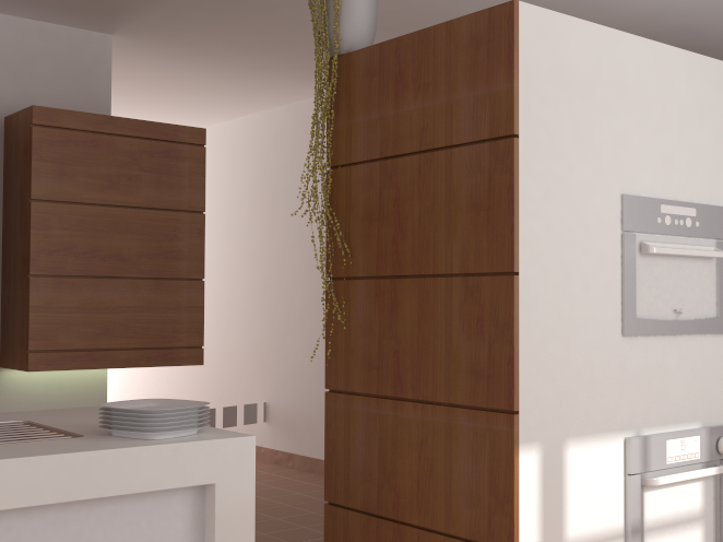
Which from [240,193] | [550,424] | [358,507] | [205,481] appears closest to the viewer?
[205,481]

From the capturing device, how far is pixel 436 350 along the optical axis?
305cm

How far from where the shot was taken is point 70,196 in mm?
4440

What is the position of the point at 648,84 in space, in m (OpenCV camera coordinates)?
(0.95, -0.62, 3.25)

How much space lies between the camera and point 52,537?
199cm

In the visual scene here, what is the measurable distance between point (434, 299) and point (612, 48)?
99cm

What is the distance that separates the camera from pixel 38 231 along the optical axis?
434cm

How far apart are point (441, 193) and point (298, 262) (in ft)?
11.8

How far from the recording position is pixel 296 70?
18.9ft

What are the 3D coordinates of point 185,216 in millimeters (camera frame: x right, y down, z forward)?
(-881, -270, 4819)

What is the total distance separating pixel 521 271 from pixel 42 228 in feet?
8.05

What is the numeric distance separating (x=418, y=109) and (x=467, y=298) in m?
0.65

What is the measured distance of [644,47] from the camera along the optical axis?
128 inches

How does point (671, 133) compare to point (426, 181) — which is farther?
point (671, 133)

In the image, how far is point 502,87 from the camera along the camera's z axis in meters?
2.86

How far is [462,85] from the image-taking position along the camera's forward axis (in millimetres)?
2989

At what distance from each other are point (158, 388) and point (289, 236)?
2.22m

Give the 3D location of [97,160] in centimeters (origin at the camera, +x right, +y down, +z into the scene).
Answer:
(-124, -52, 453)

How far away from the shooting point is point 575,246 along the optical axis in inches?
118

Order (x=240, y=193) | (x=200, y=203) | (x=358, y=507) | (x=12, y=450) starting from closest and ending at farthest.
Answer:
(x=12, y=450) → (x=358, y=507) → (x=200, y=203) → (x=240, y=193)

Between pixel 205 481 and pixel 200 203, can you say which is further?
pixel 200 203

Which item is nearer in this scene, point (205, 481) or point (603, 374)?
point (205, 481)

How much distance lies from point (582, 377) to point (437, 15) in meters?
2.31
